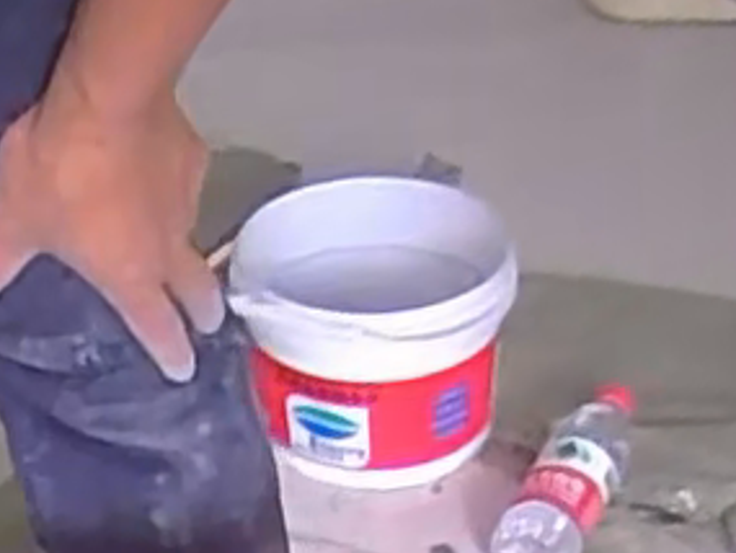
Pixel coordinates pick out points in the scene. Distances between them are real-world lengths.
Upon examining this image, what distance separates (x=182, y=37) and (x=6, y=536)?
696 millimetres

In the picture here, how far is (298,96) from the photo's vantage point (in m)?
2.277

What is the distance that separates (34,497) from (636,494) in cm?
60.6

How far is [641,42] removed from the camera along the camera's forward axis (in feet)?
7.515

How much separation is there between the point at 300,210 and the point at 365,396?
0.204m

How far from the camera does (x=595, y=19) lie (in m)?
2.297

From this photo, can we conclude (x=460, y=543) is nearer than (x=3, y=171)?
No

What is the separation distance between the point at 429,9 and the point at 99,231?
167.8cm

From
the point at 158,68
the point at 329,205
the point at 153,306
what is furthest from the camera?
the point at 329,205

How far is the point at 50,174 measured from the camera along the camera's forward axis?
0.644 metres

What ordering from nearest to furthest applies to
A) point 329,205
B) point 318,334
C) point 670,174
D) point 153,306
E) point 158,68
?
point 158,68 → point 153,306 → point 318,334 → point 329,205 → point 670,174

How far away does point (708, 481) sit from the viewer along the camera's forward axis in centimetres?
123.8

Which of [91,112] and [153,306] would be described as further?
[153,306]

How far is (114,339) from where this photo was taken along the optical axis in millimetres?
709

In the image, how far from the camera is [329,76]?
2274mm

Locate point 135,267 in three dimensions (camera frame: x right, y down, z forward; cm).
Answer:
(-10.1, -0.4, 68.1)

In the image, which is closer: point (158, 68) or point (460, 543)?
point (158, 68)

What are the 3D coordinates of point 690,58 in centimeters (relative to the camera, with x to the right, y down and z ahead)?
(45.8, -30.9, 226.9)

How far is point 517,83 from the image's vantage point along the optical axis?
7.466ft

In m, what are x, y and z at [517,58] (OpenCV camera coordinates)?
(0.214, -0.312, 2.281)

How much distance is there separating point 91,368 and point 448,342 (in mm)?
540

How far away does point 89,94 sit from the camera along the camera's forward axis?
24.38 inches

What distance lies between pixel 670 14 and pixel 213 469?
1.666 meters
